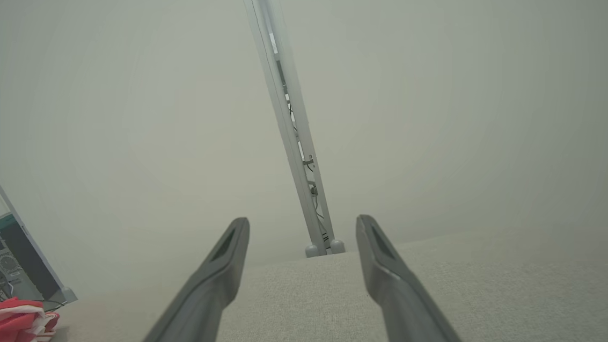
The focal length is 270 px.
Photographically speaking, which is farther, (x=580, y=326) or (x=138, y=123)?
(x=138, y=123)

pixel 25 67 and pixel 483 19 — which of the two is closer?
pixel 483 19

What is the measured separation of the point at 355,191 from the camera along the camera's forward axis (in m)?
0.694

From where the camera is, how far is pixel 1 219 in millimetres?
1036

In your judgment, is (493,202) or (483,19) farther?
(493,202)

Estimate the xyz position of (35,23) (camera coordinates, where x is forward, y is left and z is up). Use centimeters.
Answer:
(62.1, 67.3, 37.0)

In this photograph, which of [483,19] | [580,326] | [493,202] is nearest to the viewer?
[580,326]

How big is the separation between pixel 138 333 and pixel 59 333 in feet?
0.624

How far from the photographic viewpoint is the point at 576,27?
1.695ft

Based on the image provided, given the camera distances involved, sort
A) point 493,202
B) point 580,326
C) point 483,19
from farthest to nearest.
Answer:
point 493,202
point 483,19
point 580,326

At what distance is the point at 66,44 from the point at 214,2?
1.316ft

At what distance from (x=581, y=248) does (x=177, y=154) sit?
2.640 ft

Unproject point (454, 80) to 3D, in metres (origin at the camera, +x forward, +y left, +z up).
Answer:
(0.583, -0.327, 0.197)

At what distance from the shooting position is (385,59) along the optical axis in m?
0.593

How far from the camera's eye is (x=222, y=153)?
0.694 m

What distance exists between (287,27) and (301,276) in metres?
0.525

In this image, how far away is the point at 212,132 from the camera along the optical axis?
0.680 metres

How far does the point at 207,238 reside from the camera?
0.770m

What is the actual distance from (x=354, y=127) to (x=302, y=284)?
0.393 metres

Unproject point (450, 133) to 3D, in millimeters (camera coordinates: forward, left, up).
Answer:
(616, -337, 85)

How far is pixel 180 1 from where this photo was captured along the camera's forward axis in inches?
23.26

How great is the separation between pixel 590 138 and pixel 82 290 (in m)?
1.526

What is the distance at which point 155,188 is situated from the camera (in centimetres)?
73.7
